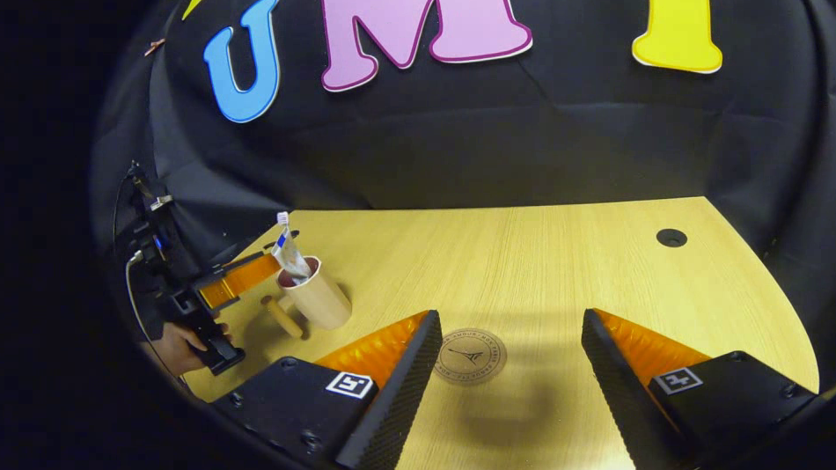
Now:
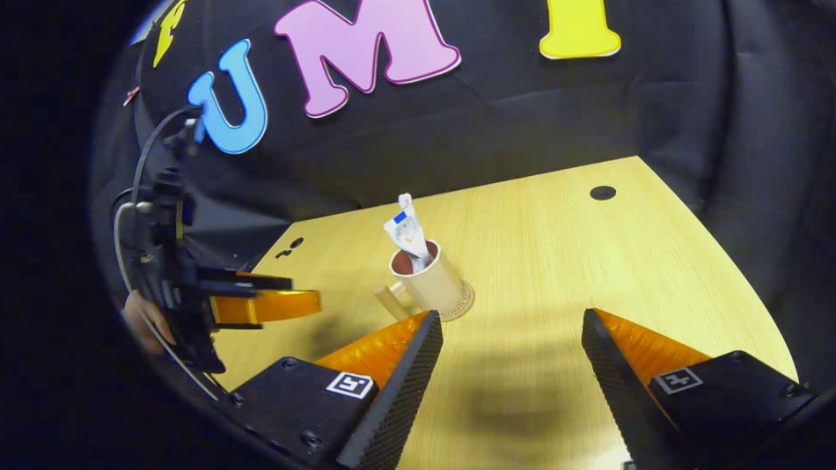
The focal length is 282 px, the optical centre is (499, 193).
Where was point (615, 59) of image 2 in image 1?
[711, 79]
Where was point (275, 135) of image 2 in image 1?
[284, 107]
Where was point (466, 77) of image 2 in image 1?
[534, 69]
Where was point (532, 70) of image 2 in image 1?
[615, 76]
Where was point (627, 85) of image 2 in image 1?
[718, 113]
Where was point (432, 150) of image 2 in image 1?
[472, 153]
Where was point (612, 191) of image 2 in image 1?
[681, 236]
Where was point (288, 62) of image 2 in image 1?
[315, 22]
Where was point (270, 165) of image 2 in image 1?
[276, 141]
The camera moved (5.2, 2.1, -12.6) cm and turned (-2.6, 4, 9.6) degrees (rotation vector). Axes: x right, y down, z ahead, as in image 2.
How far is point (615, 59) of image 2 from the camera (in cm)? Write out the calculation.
Same point in image 1: (711, 79)
Lens distortion: too large to triangulate
Depth ≈ 47.0 cm
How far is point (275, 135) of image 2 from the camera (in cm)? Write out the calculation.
Same point in image 1: (284, 107)
Lens distortion: too large to triangulate
Depth ≈ 52.7 cm
